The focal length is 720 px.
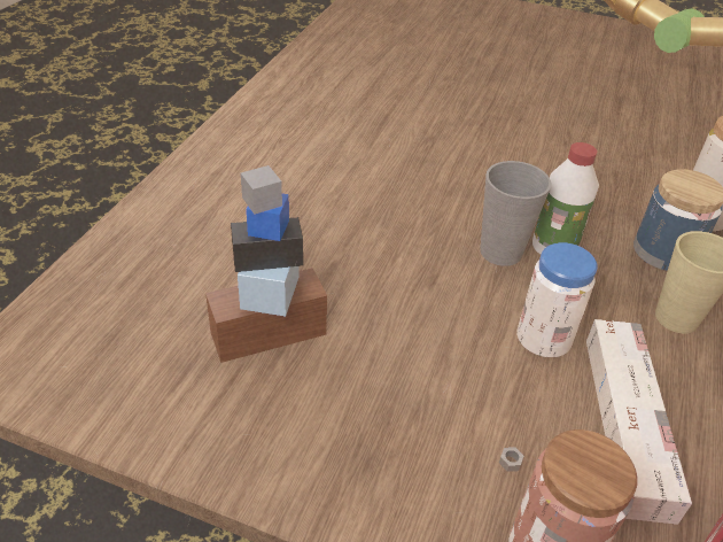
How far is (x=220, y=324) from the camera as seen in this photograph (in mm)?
717

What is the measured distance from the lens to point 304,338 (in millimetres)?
781

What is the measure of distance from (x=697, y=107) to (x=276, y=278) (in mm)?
879

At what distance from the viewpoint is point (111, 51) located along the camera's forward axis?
2.650 m

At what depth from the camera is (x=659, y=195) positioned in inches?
33.93

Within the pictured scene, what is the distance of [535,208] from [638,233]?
0.174m

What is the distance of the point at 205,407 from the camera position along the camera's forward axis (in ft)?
2.338

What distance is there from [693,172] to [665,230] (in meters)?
0.081

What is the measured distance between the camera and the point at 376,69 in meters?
1.260

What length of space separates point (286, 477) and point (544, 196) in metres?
0.421

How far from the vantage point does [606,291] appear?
2.847ft

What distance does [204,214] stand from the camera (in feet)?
3.073

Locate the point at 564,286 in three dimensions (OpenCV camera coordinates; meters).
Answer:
(0.199, 0.015, 0.711)

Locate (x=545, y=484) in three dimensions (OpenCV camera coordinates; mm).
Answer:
(135, 156, 533)

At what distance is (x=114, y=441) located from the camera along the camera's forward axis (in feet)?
2.224

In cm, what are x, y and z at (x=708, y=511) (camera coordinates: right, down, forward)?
(31.4, 21.7, 65.9)
